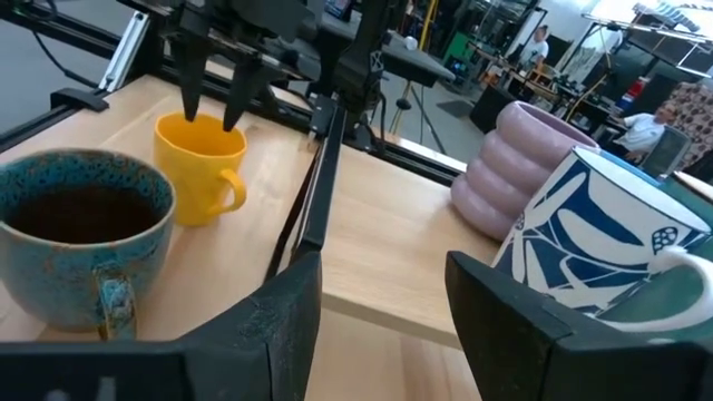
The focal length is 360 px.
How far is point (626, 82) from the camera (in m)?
3.83
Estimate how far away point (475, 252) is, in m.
0.30
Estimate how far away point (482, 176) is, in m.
0.31
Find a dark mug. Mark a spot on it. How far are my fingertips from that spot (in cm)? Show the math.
Where the fingertips would meet: pixel (388, 264), depth ≈ 10.9 cm
Dark mug: pixel (87, 201), depth ≈ 26.9 cm
Forward = object depth - fingertip depth = 26.9 - 10.9 = 16.0 cm
Right of the fingertips ≈ -21.0 cm
Down from the fingertips ≈ -1.9 cm
Straight-line distance = √(forward² + right² + down²) = √(16.0² + (-21.0)² + (-1.9)²) = 26.5 cm
